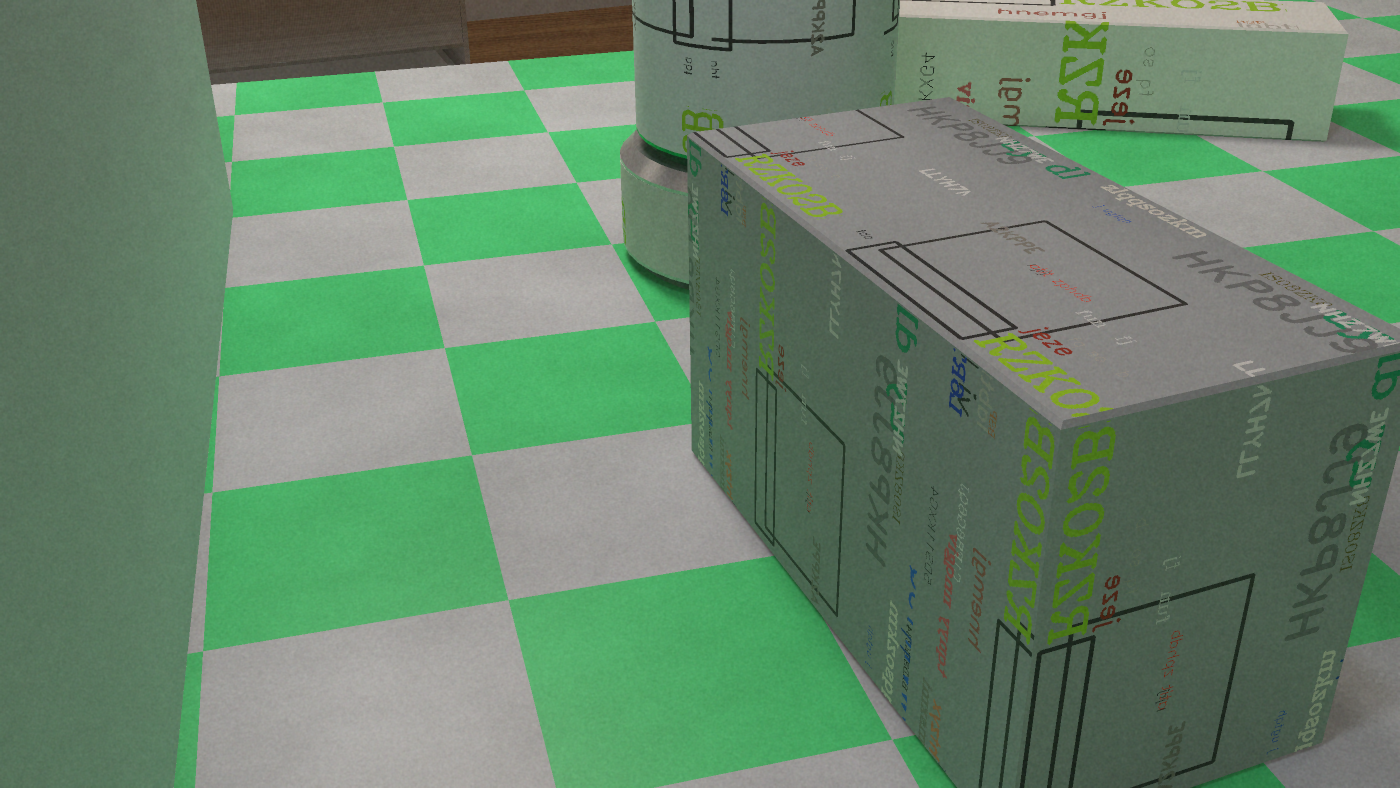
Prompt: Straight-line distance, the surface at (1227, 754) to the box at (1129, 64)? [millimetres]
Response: 341mm

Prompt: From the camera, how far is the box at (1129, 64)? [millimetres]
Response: 511mm

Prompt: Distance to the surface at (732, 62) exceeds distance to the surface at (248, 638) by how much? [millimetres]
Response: 100mm

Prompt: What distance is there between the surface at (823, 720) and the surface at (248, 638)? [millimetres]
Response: 109mm

